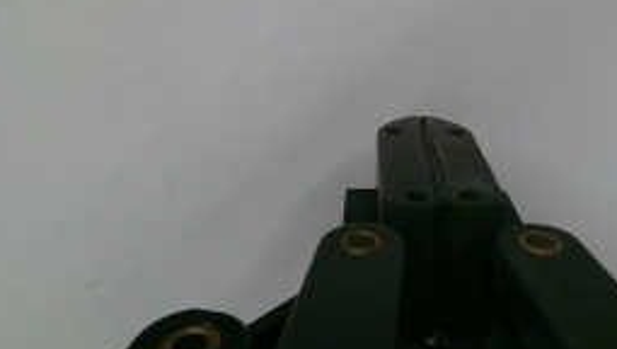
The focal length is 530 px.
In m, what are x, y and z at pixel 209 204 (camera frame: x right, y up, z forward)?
(-0.024, -0.007, 0.137)

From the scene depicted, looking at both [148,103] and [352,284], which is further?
[148,103]

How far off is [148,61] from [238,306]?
0.075 metres

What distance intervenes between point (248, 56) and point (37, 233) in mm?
73

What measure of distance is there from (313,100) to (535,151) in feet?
0.185

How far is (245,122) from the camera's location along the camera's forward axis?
140mm

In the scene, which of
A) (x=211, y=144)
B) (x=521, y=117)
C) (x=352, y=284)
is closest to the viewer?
(x=352, y=284)

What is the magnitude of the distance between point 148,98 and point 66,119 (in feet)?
0.084

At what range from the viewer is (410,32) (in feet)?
0.436

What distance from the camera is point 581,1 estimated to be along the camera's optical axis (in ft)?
0.395

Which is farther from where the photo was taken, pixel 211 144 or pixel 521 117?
pixel 211 144

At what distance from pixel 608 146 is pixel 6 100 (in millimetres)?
167

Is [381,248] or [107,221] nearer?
[381,248]

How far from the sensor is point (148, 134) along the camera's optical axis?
0.149m

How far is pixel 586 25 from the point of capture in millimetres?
118

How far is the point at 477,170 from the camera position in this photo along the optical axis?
84 mm

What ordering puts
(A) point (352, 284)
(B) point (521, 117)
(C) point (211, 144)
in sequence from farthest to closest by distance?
(C) point (211, 144)
(B) point (521, 117)
(A) point (352, 284)

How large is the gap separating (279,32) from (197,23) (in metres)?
0.026

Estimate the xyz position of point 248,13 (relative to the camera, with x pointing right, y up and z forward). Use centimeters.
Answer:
(-1.7, 4.5, 15.1)

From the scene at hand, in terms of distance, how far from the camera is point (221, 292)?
5.07 inches

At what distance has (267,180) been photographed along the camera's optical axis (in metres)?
0.133

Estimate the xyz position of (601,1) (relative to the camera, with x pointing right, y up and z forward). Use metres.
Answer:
(0.071, 0.043, 0.119)

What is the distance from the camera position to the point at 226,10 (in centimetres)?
15.3
